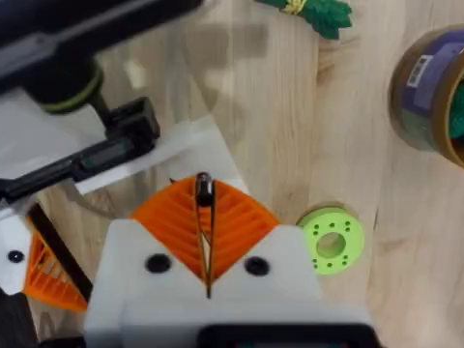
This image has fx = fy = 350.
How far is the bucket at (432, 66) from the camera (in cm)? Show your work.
Real size: about 13.1 cm
Edge pixels: (447, 28), (447, 158)
Size in pixels = 158 - 28 = 130 px
Depth = focal length * real size / size in pixels = 350 * 13.1 / 130 = 35.3 cm
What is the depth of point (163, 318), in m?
0.10
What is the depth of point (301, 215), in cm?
43.8
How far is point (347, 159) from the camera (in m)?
0.42
